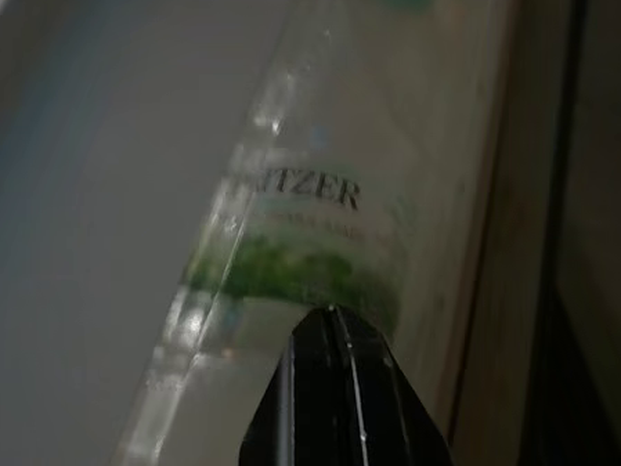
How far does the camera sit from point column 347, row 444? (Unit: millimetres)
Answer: About 67 millimetres
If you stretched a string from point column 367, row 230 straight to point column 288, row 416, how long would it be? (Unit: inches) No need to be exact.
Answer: About 2 inches
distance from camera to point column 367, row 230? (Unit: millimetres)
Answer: About 122 millimetres
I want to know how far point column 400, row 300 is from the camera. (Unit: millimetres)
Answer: About 121 millimetres
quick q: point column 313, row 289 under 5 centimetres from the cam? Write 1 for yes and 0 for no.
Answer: 0
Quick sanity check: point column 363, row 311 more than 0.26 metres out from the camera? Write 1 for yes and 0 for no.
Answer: 0
